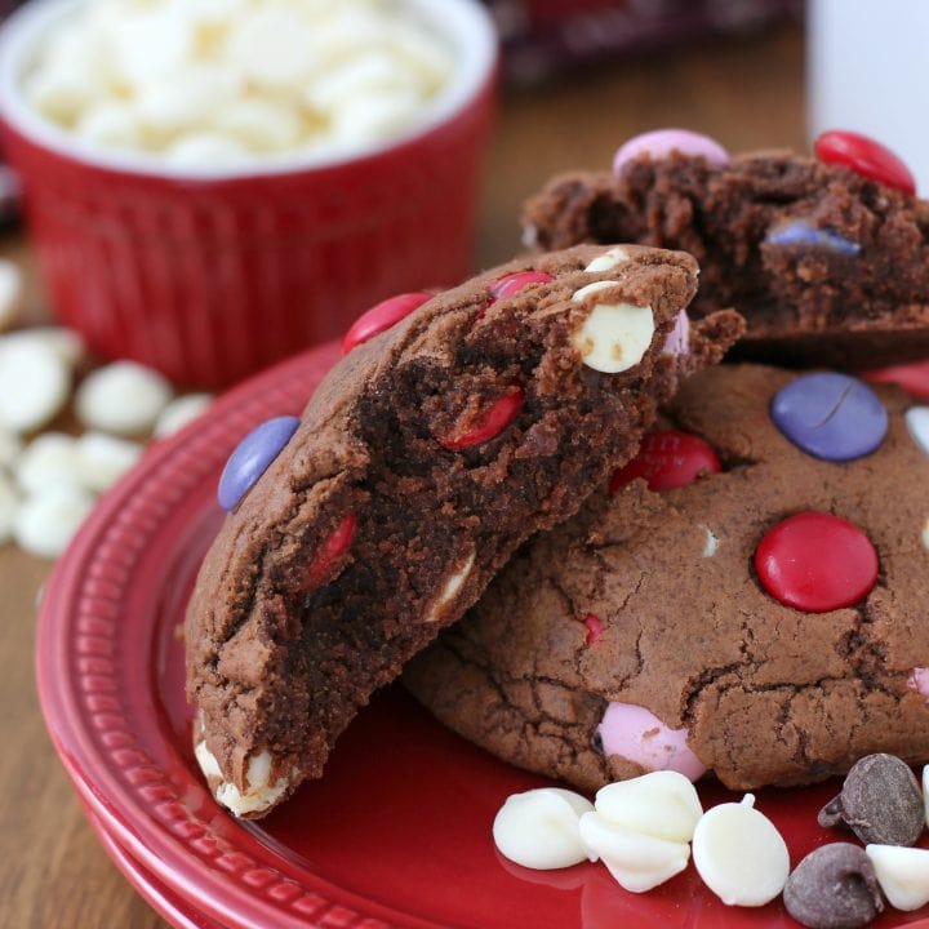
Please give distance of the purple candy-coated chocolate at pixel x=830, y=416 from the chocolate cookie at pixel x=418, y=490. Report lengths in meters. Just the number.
0.052

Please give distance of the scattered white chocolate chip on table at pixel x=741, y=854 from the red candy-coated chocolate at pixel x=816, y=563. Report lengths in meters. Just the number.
0.034

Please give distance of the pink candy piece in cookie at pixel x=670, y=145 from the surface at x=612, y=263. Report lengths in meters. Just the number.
0.032

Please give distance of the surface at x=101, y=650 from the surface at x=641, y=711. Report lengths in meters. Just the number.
0.067

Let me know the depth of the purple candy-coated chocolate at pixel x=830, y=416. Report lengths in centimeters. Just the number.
24.8

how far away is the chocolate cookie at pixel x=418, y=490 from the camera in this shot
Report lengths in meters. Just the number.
0.228

